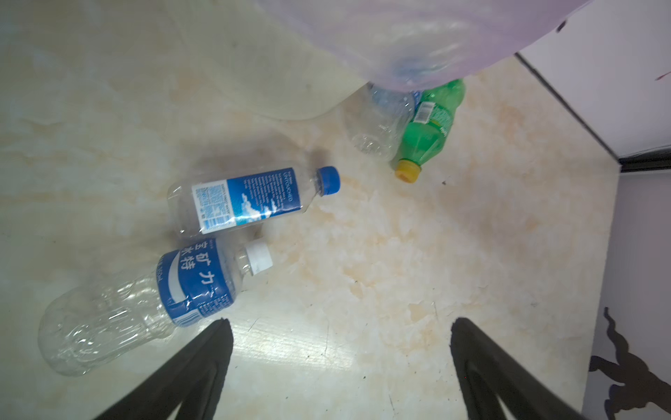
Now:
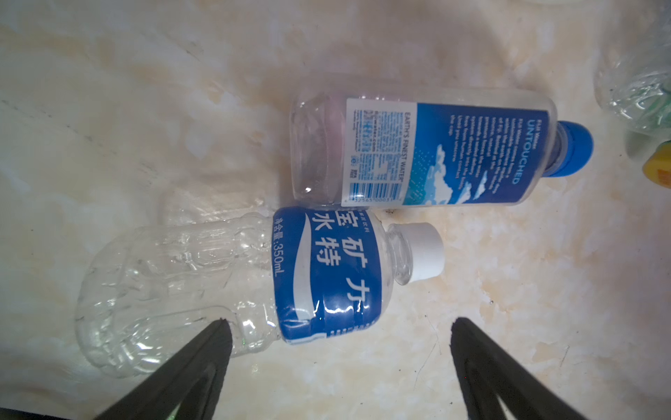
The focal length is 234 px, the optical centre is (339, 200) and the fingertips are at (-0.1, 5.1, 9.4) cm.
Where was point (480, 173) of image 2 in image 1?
[268, 200]
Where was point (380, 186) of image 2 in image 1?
[219, 218]
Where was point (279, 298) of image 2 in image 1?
[162, 295]
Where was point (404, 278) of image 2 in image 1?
[251, 271]
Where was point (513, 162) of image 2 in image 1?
[284, 192]
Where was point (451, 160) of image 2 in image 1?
[251, 198]
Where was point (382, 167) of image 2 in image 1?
[217, 209]
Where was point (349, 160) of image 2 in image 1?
[199, 211]
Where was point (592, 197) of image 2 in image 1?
[388, 198]
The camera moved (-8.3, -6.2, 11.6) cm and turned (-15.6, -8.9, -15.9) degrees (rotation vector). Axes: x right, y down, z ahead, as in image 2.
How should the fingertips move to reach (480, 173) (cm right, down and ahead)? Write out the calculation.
In image 1: (268, 200)
Lens distortion: small
Corrected for the turn = (268, 200) rotated by (15.6, 8.9, 15.9) degrees = (315, 121)
Shift in x = 315 - 480 = -165 px
Pixels from centre = 315 - 339 = -24 px
Depth = (focal length · move right - pixels from centre · move ahead) / shift = (234 · (-8.3) - (-24) · 11.6) / (-165) = (-1942.2 - (-278.4)) / (-165) = -1663.8 / (-165) = 10.1 cm
Right of the camera = (x - centre x) · depth / focal length = (480 - 339) · 10.1 / 234 = 6.1 cm
Down from the camera = (y - centre y) · depth / focal length = (173 - 200) · 10.1 / 234 = -1.2 cm
Offset = (right, down, depth) - fingertips = (6.1, -1.2, 10.1) - (-0.1, 5.1, 9.4) = (6.2, -6.3, 0.7) cm
Between the fingers? no
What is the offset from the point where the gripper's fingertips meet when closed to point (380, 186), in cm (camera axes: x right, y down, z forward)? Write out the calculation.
In image 1: (219, 218)
Lens distortion: small
Corrected for the turn = (219, 218) rotated by (15.6, 8.9, 15.9) degrees = (267, 127)
Shift in x = 267 - 380 = -113 px
Pixels from centre = 267 - 339 = -72 px
Depth = (focal length · move right - pixels from centre · move ahead) / shift = (234 · (-8.3) - (-72) · 11.6) / (-113) = (-1942.2 - (-835.2)) / (-113) = -1107 / (-113) = 9.8 cm
Right of the camera = (x - centre x) · depth / focal length = (380 - 339) · 9.8 / 234 = 1.7 cm
Down from the camera = (y - centre y) · depth / focal length = (186 - 200) · 9.8 / 234 = -0.6 cm
Offset = (right, down, depth) - fingertips = (1.7, -0.6, 9.8) - (-0.1, 5.1, 9.4) = (1.8, -5.7, 0.4) cm
Between the fingers? no
